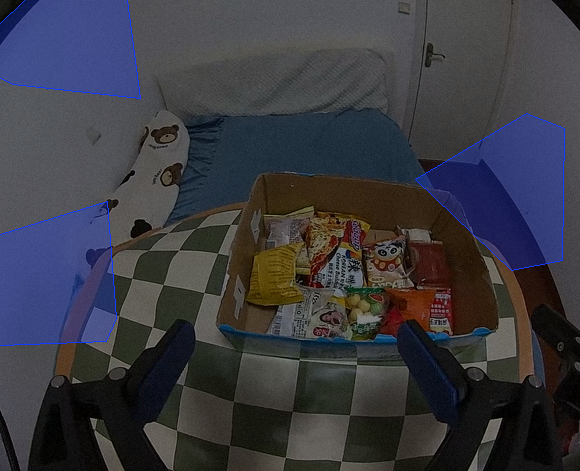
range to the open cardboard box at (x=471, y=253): 11.7 in.
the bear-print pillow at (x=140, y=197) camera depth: 38.1 in.
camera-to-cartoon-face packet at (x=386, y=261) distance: 14.4 in.
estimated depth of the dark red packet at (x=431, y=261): 13.4 in.
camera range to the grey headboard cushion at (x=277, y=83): 52.1 in.
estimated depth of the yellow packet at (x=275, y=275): 12.2 in.
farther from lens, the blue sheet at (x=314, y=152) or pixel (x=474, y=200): Pixel (x=474, y=200).
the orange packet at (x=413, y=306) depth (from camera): 11.2 in.
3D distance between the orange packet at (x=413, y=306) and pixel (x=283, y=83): 57.9 in.
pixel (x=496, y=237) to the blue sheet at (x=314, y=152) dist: 54.7 in.
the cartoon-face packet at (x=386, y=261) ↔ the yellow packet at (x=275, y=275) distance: 7.0 in.
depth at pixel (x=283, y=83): 52.0 in.
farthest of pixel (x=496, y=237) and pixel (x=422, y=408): Pixel (x=496, y=237).
